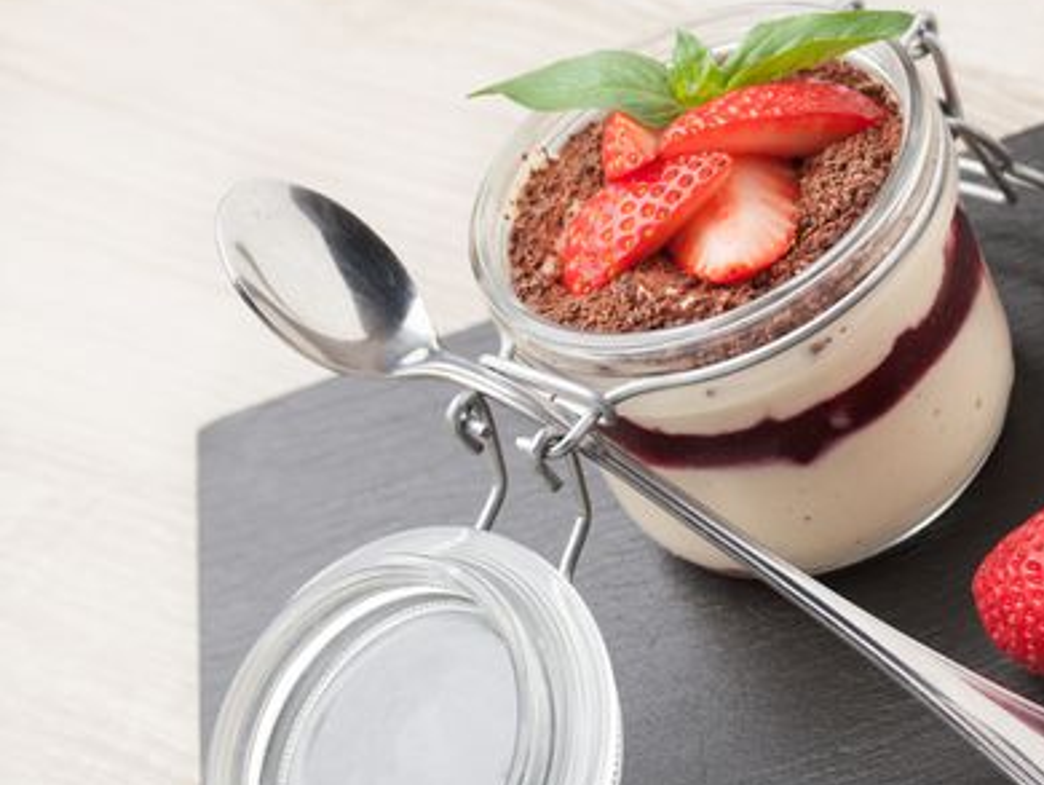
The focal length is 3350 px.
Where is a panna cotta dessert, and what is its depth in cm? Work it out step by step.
Pixel: (758, 282)
Endpoints: (587, 57), (924, 523)
Size in pixels = √((924 - 587)² + (523 - 57)²) = 575 px
Physical size ≈ 7.5 cm
Distance = focal length × physical size / size in pixels = 3350 × 7.5 / 575 = 43.7 cm
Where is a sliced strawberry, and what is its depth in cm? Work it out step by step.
Pixel: (772, 121)
Endpoints: (659, 137), (882, 108)
Size in pixels = √((882 - 659)² + (137 - 108)²) = 225 px
Physical size ≈ 2.9 cm
Distance = focal length × physical size / size in pixels = 3350 × 2.9 / 225 = 43.2 cm
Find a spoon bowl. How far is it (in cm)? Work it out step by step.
Pixel: (322, 279)
Endpoints: (226, 196), (418, 360)
Size in pixels = √((418 - 226)² + (360 - 196)²) = 253 px
Physical size ≈ 3.5 cm
Distance = focal length × physical size / size in pixels = 3350 × 3.5 / 253 = 46.3 cm
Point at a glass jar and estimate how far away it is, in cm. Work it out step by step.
Pixel: (799, 354)
Endpoints: (488, 301), (1007, 387)
Size in pixels = √((1007 - 488)² + (387 - 301)²) = 526 px
Physical size ≈ 6.9 cm
Distance = focal length × physical size / size in pixels = 3350 × 6.9 / 526 = 43.9 cm
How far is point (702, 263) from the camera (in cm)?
43.0
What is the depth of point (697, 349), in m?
0.42
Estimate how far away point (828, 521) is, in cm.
44.7
